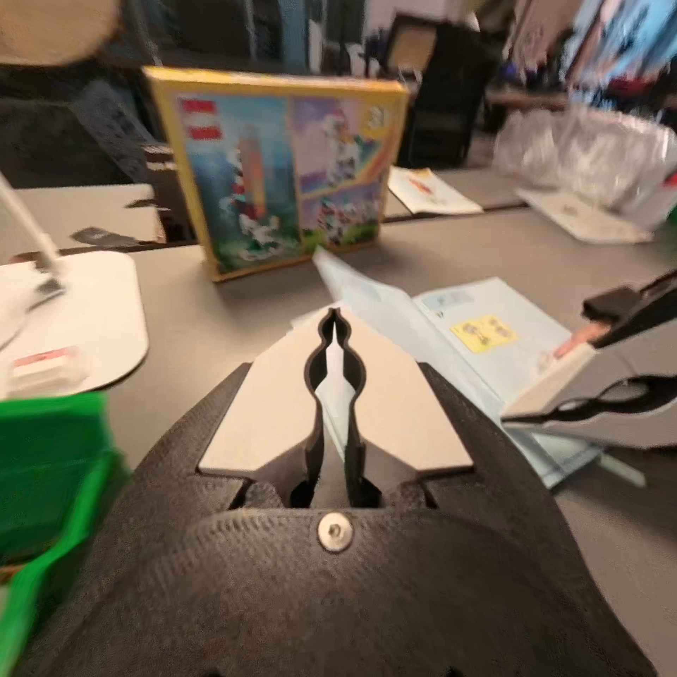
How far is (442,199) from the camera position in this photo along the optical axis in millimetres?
463

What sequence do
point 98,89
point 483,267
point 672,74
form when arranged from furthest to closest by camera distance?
point 672,74
point 98,89
point 483,267

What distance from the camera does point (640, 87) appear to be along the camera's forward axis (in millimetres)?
3006

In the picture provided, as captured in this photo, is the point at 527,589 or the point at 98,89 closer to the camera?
the point at 527,589

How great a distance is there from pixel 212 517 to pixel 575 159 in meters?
0.733

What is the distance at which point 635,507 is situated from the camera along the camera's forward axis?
0.547 ft

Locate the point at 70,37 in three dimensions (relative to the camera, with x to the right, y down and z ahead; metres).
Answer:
(-0.130, -0.146, 0.138)

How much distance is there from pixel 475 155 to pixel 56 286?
3.912 m

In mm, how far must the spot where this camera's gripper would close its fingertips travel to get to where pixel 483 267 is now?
257

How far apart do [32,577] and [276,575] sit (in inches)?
1.89

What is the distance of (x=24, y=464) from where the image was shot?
77 millimetres

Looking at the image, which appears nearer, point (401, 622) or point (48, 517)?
point (401, 622)

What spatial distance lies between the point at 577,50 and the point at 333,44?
6.236m

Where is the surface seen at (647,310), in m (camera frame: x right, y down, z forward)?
(0.149, -0.014, 0.137)

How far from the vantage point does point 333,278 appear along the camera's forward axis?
0.947 feet

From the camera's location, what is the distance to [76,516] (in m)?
0.063

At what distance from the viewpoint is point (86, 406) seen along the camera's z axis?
0.233 feet

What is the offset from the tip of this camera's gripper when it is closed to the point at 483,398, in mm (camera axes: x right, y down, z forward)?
(105, 59, 54)

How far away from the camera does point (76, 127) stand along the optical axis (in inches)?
111.85

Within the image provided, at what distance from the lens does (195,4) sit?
79.54 inches

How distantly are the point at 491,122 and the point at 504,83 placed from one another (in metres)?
1.444

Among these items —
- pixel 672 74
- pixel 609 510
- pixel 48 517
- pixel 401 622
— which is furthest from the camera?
pixel 672 74

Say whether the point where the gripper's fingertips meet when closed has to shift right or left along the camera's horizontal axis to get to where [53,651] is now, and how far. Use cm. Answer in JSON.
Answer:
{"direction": "left", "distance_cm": 4.1}

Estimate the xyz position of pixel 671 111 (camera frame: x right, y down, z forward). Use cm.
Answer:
(356.4, -243.4, 304.3)

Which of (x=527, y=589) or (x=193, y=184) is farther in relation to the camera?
(x=193, y=184)

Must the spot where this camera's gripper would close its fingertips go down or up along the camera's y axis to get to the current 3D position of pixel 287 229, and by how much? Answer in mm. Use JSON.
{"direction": "up", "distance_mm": 87}
